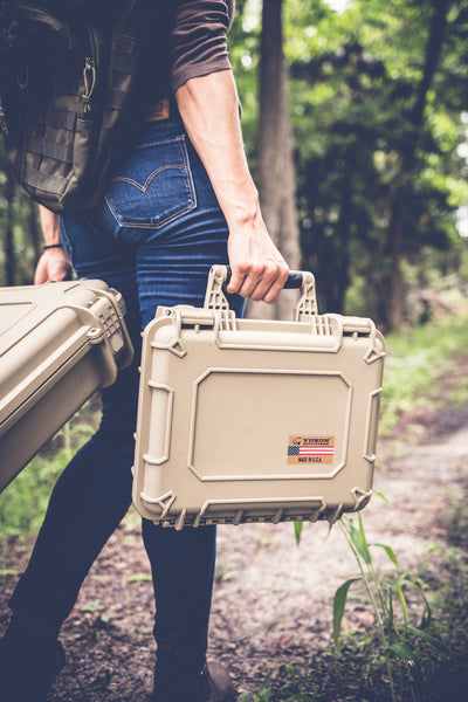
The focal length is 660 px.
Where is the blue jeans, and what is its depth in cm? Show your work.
Location: (95, 482)
Edges: (56, 633), (165, 121)
Apparent span = √((165 − 56)² + (633 − 121)²) = 523 px
True span ≈ 90.3 cm
Depth = focal length × true span / apparent span = 660 × 90.3 / 523 = 114.0 cm
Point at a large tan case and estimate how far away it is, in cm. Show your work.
Location: (255, 413)
Edges: (136, 446), (379, 380)
Apparent span = √((379 − 136)² + (446 − 380)²) = 252 px
True span ≈ 39.0 cm
Depth = focal length × true span / apparent span = 660 × 39.0 / 252 = 102.1 cm
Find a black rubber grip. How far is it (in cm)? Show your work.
Location: (288, 283)
Edges: (227, 275), (301, 280)
Apparent span = √((301 − 227)² + (280 − 275)²) = 74 px
True span ≈ 12.2 cm
Depth = focal length × true span / apparent span = 660 × 12.2 / 74 = 108.8 cm
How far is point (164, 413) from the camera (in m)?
0.962
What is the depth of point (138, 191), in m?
1.066
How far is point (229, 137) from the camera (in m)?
1.027
